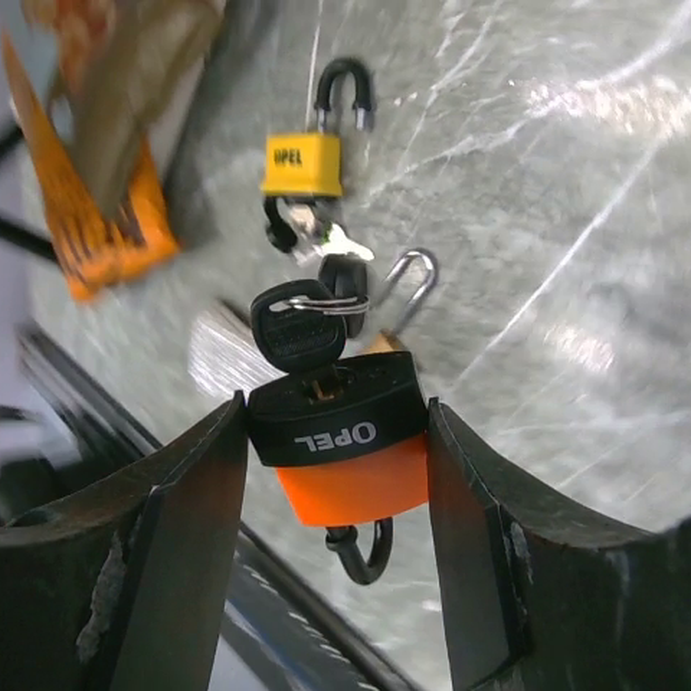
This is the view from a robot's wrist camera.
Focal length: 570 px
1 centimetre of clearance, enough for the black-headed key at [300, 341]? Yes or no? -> no
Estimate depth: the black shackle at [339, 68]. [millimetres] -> 316 millimetres
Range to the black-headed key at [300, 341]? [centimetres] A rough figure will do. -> 14 centimetres
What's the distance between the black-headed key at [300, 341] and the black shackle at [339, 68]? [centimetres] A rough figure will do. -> 23 centimetres
